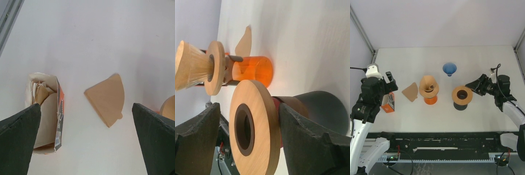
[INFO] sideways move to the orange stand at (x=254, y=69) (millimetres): 9 to the right
